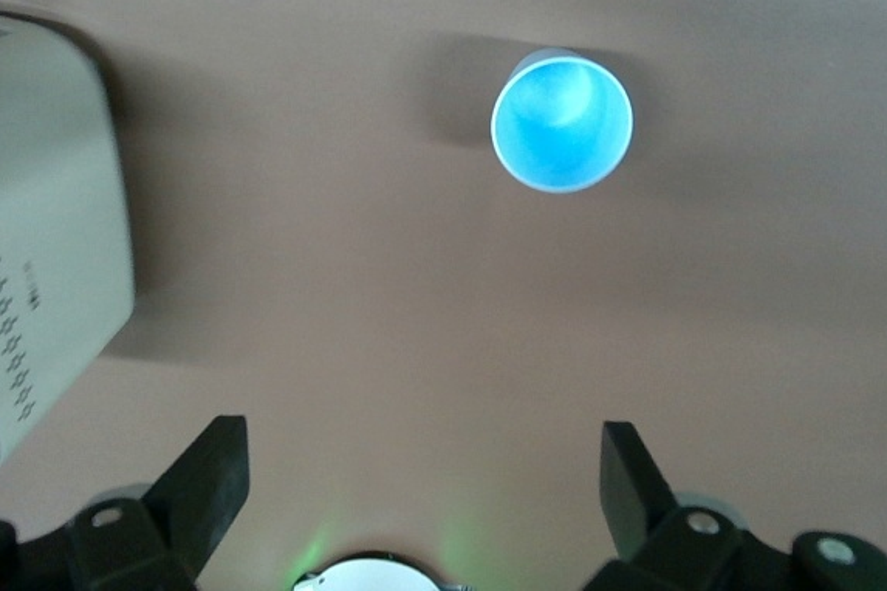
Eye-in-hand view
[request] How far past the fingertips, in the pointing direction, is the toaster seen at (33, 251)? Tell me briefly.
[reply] 18.1 centimeters from the fingertips.
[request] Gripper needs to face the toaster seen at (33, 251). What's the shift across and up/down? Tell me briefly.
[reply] Correction is 23.7 centimeters left and 3.2 centimeters up.
